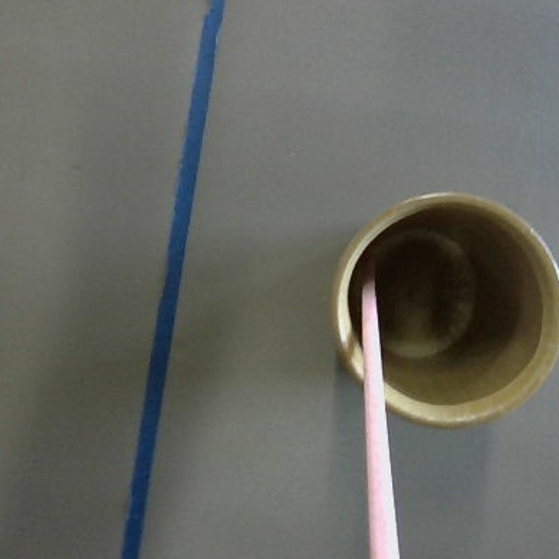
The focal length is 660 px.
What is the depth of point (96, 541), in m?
0.37
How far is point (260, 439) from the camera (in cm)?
36.8
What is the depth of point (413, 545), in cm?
36.5
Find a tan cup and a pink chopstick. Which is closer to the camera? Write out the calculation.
Tan cup: pixel (472, 296), depth ≈ 33.9 cm
Pink chopstick: pixel (381, 512), depth ≈ 16.5 cm
Compare the depths: 16.5 < 33.9
Closer to the camera: pink chopstick
